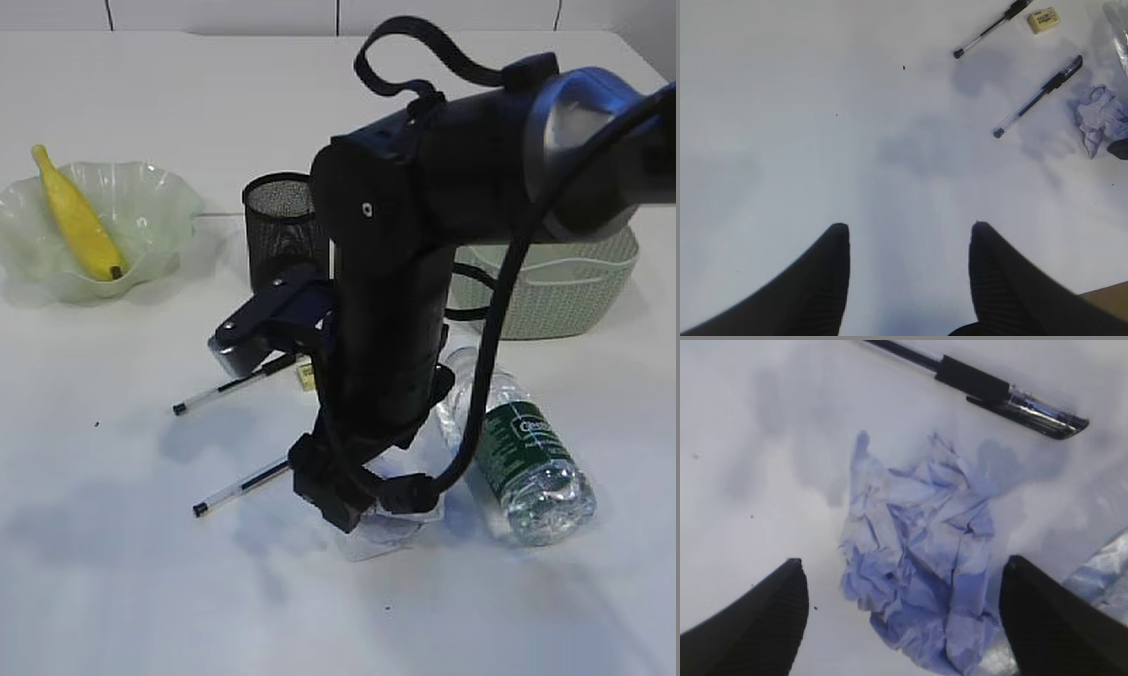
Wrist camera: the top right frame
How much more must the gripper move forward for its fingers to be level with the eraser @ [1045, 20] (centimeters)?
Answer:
33.6
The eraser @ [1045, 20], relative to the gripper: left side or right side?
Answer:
right
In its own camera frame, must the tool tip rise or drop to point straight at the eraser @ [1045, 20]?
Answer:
up
